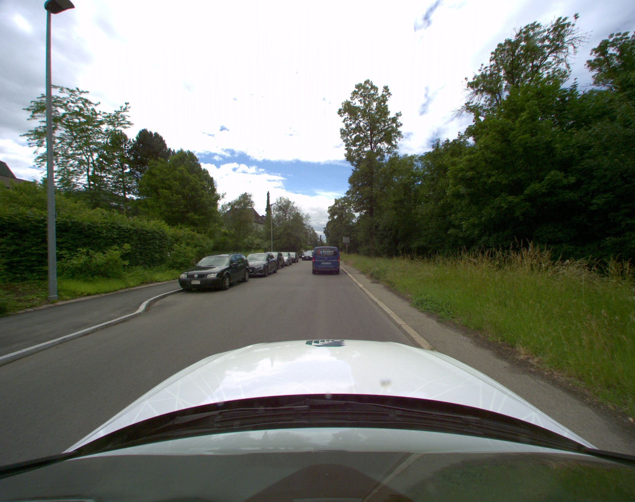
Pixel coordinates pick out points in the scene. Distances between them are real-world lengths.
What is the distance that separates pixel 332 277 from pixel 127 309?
9750mm

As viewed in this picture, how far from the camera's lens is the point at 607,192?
8.67m

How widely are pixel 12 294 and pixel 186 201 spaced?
67.5 ft

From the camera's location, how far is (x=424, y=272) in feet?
25.7

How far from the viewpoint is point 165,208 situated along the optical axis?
22.4 metres

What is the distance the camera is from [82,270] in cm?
851

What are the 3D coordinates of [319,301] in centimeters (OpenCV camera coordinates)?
(-7, 156, 729)

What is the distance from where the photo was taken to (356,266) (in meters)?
21.3

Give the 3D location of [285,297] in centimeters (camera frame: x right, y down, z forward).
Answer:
(-120, 156, 786)

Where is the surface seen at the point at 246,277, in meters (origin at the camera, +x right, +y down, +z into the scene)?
(-3.81, 1.40, 12.07)

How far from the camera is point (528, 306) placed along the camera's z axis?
4364mm

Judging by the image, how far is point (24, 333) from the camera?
4309 mm

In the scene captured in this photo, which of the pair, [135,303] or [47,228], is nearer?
[135,303]

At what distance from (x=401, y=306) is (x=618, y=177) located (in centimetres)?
973

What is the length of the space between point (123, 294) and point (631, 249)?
55.9 ft

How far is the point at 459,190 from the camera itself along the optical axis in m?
12.9

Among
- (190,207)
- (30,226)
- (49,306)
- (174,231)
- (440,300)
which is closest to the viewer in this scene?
(440,300)

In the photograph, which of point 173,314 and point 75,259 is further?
point 75,259

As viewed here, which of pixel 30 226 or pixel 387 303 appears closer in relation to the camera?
pixel 387 303

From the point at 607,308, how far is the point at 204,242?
15.9m

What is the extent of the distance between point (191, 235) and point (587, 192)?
18873 millimetres

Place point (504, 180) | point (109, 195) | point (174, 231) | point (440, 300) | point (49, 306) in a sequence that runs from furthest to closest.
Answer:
point (109, 195)
point (174, 231)
point (504, 180)
point (49, 306)
point (440, 300)

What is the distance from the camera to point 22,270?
7228mm
